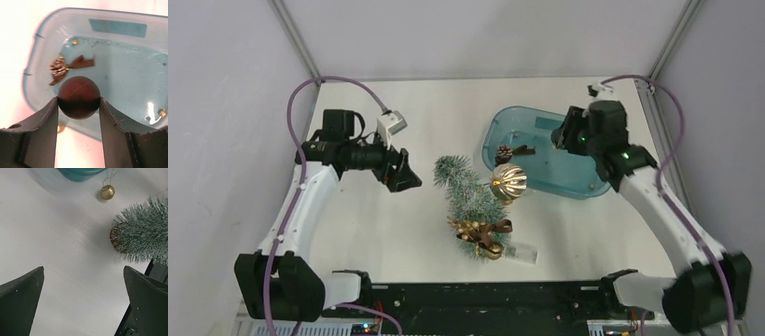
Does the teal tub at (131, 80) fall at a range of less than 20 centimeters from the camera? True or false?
false

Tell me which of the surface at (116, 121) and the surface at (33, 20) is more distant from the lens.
surface at (33, 20)

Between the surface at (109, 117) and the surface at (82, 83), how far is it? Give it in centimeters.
5.5

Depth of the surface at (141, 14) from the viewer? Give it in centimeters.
27.1

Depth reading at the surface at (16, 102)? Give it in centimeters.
43.4

